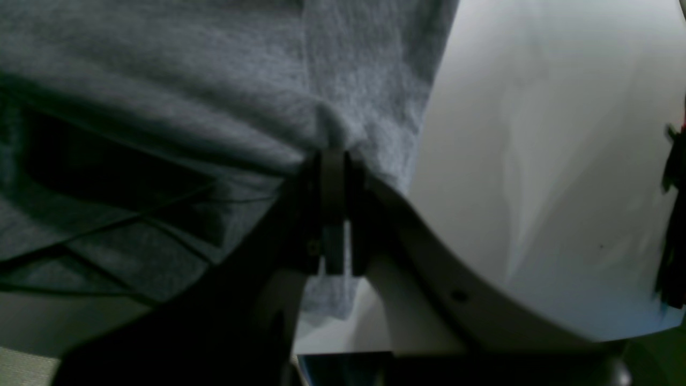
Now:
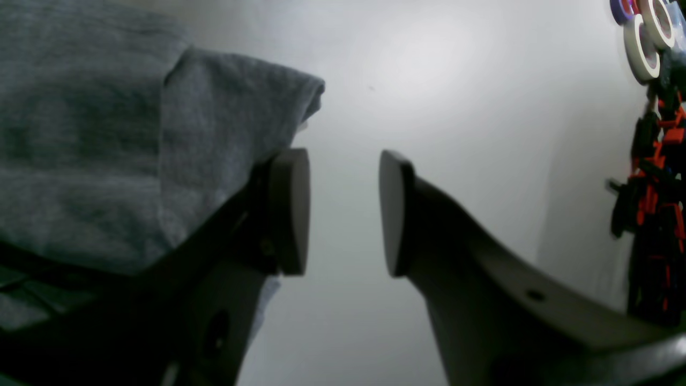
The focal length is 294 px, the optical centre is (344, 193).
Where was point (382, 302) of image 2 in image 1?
hidden
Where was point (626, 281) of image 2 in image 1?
[663, 240]
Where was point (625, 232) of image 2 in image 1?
[672, 187]
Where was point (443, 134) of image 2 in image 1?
[497, 45]
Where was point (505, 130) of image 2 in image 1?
[569, 49]
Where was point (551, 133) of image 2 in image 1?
[619, 60]
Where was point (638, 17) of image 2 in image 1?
out of view
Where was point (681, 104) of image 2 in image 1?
out of view
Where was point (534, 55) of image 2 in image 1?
out of view
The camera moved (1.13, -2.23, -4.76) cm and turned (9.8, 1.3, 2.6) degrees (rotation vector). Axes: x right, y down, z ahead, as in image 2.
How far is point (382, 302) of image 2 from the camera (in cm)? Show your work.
Same point in image 1: hidden, so can't triangulate
Estimated depth ≈ 27.0 cm
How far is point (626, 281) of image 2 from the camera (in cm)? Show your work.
Same point in image 1: (663, 240)
Lens distortion: too large to triangulate
Estimated depth ≈ 48.4 cm
